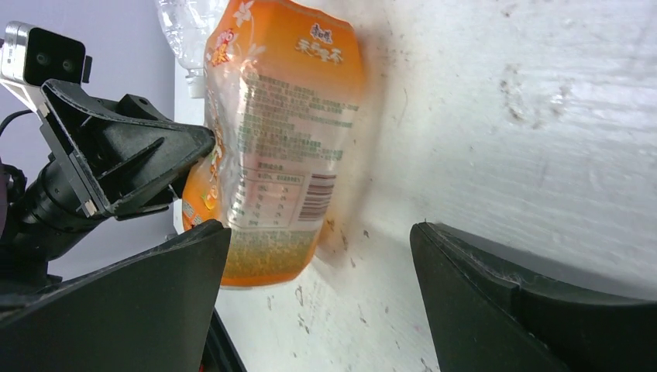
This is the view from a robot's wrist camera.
<question>Which of these two is further from the camera: pixel (104, 273), pixel (415, 43)?</question>
<answer>pixel (415, 43)</answer>
<question>depth of pixel (335, 256)
(in mm) Leave out the unit.</question>
<answer>209</answer>
<question>please estimate depth for pixel (626, 149)
(in mm) Leave out the unit.</question>
<answer>92</answer>
